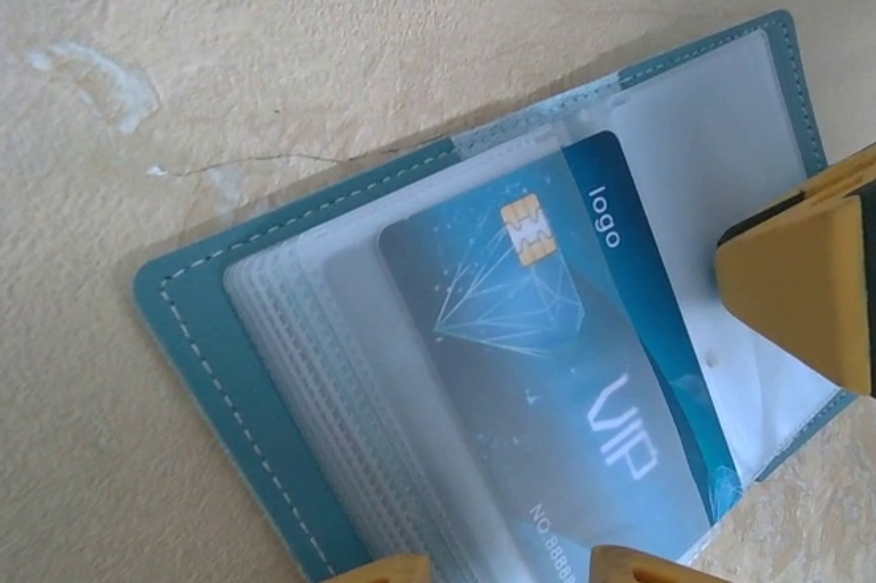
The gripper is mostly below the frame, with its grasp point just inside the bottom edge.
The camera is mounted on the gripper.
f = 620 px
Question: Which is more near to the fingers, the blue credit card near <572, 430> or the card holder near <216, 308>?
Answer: blue credit card

